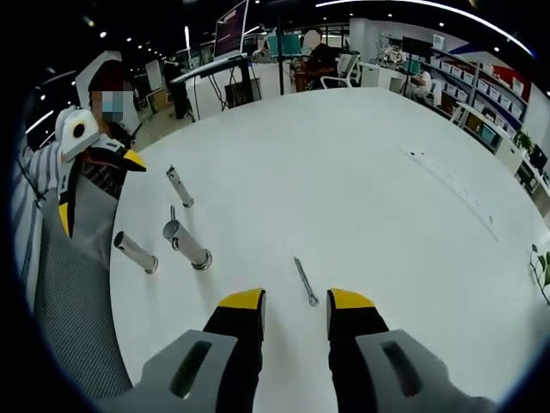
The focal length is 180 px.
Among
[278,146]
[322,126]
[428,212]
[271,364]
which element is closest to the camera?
[271,364]

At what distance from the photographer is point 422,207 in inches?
8.27

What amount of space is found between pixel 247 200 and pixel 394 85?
3.950 metres

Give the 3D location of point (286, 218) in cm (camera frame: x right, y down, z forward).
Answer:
(0.0, 1.0, 21.3)

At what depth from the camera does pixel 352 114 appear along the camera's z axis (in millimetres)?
427

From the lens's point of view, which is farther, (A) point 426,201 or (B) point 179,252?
(A) point 426,201

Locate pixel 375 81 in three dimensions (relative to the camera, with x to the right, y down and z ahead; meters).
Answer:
(1.571, -2.276, 2.328)

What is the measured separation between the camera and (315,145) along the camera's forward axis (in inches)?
12.40

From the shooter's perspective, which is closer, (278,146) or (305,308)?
(305,308)

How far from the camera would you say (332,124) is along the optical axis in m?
0.379

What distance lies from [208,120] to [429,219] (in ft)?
1.897

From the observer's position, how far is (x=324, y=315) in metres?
0.141

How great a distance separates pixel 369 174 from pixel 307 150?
4.51 inches

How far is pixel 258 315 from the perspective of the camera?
8.1cm

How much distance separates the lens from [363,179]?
9.87 inches

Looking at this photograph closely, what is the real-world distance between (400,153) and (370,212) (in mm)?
186

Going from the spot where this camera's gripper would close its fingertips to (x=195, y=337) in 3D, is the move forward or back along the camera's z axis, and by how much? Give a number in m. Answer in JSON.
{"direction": "back", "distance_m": 0.071}

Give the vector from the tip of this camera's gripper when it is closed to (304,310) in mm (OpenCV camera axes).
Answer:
(12, 28, 20)

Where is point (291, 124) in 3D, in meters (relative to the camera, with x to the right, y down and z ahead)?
(0.011, -0.196, 0.384)

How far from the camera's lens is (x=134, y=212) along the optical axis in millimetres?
240

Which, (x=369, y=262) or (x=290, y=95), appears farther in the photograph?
(x=290, y=95)

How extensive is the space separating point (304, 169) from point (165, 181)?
25.4 centimetres

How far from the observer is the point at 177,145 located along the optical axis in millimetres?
375

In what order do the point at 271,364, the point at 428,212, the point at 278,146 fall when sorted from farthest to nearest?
the point at 278,146 → the point at 428,212 → the point at 271,364

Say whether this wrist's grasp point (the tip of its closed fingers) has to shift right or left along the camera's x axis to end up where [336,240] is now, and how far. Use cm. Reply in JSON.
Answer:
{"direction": "right", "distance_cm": 5.0}

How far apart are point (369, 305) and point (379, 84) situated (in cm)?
358.1

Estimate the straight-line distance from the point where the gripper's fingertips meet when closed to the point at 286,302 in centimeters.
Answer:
3.5
